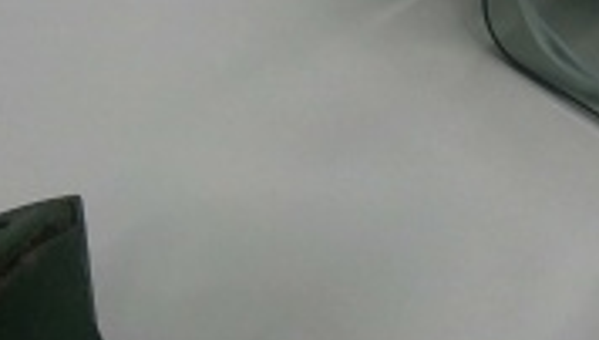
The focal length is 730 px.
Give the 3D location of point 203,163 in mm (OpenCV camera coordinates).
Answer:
(-18, -1, 146)

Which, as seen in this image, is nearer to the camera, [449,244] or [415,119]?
[449,244]

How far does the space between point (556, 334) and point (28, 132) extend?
0.352 feet

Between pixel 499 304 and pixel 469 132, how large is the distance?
0.138 ft

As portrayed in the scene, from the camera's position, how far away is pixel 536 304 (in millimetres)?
128

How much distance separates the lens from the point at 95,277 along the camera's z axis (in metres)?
0.128

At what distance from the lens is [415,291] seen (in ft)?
0.424

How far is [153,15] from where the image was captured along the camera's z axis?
0.570 feet

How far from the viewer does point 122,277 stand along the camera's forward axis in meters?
0.129

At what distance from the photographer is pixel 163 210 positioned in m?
0.138

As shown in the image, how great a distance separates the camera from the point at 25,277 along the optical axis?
76 mm

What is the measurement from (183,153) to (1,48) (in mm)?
49

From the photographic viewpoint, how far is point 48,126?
5.91 inches

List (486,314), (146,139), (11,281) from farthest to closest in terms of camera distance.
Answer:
1. (146,139)
2. (486,314)
3. (11,281)

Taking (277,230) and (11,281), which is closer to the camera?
(11,281)

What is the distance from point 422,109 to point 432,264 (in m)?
0.040

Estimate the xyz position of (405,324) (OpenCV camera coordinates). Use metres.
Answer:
(0.019, 0.027, 0.125)

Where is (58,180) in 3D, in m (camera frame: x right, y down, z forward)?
(-0.045, 0.002, 0.142)

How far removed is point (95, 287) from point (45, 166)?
2.9 centimetres

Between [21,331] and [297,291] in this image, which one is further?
[297,291]

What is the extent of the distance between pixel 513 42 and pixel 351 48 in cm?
3.7

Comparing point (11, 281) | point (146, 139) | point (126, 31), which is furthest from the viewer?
point (126, 31)

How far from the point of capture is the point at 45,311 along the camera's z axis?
3.15 inches
